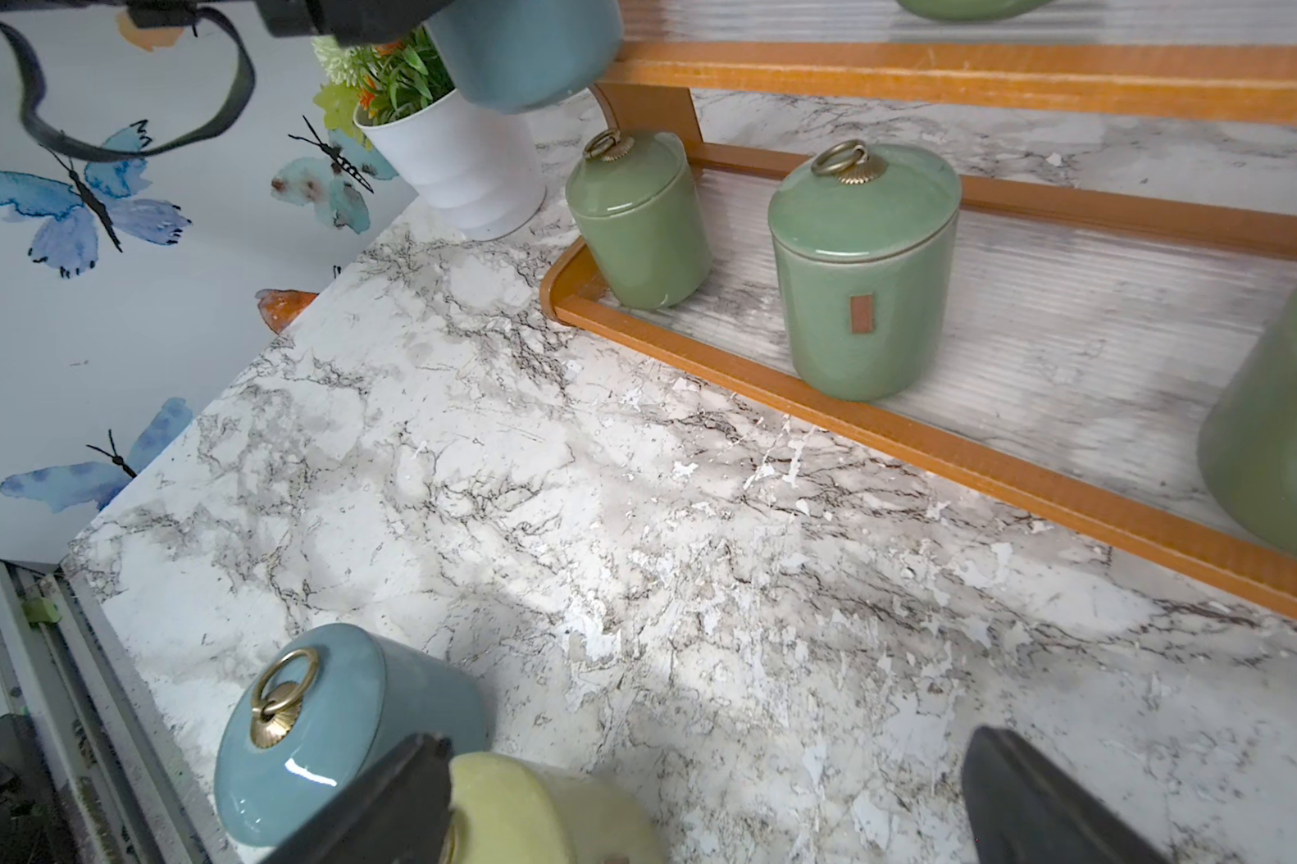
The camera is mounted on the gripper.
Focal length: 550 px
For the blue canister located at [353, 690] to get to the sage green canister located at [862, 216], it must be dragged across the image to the right.
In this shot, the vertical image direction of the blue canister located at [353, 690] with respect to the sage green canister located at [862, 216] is down.
